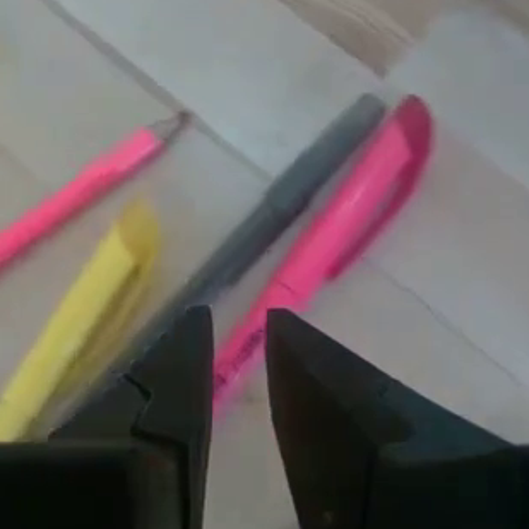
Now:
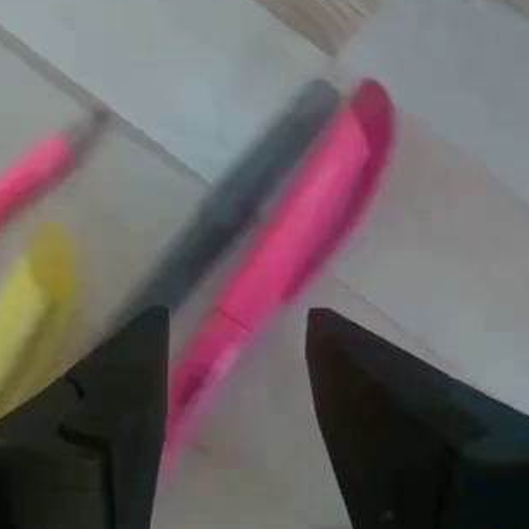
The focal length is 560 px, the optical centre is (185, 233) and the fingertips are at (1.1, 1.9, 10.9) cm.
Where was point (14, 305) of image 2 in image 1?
[106, 266]
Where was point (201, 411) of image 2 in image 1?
[255, 365]
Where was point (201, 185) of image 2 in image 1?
[265, 178]
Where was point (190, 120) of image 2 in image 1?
[258, 124]
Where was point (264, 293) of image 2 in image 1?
[314, 269]
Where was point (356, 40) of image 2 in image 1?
[402, 64]
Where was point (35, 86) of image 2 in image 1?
[131, 91]
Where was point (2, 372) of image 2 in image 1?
[94, 317]
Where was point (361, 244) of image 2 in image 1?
[398, 236]
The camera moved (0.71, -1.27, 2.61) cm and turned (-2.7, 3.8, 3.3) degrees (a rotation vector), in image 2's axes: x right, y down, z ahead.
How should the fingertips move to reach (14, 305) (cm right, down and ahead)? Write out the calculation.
In image 1: (106, 266)
Lens distortion: small
With the camera's turn undone = (106, 266) rotated by (2.7, -3.8, -3.3) degrees = (69, 245)
Shift in y = 245 - 305 = -60 px
Pixels from centre = 245 - 233 = 12 px
Depth = (focal length * move down - pixels from centre * move ahead) / shift = (560 * (-1.27) - 12 * 2.61) / (-60) = (-711.2 - 31.32) / (-60) = -742.52 / (-60) = 12.4 cm
Right of the camera = (x - centre x) * depth / focal length = (14 - 185) * 12.4 / 560 = -3.8 cm
Down from the camera = (y - centre y) * depth / focal length = (305 - 233) * 12.4 / 560 = 1.6 cm
From the fingertips = (right, down, depth) - fingertips = (-3.8, 1.6, 12.4) - (1.1, 1.9, 10.9) = (-4.9, -0.3, 1.5) cm
Between the fingers? maybe
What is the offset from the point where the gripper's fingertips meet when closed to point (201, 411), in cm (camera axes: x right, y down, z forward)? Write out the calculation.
In image 1: (255, 365)
Lens distortion: small
With the camera's turn undone = (255, 365) rotated by (2.7, -3.8, -3.3) degrees = (224, 334)
Shift in y = 334 - 411 = -77 px
Pixels from centre = 334 - 233 = 101 px
Depth = (focal length * move down - pixels from centre * move ahead) / shift = (560 * (-1.27) - 101 * 2.61) / (-77) = (-711.2 - 263.61) / (-77) = -974.81 / (-77) = 12.7 cm
Right of the camera = (x - centre x) * depth / focal length = (201 - 185) * 12.7 / 560 = 0.4 cm
Down from the camera = (y - centre y) * depth / focal length = (411 - 233) * 12.7 / 560 = 4.0 cm
From the fingertips = (right, down, depth) - fingertips = (0.4, 4.0, 12.7) - (1.1, 1.9, 10.9) = (-0.7, 2.1, 1.8) cm
Between the fingers? no
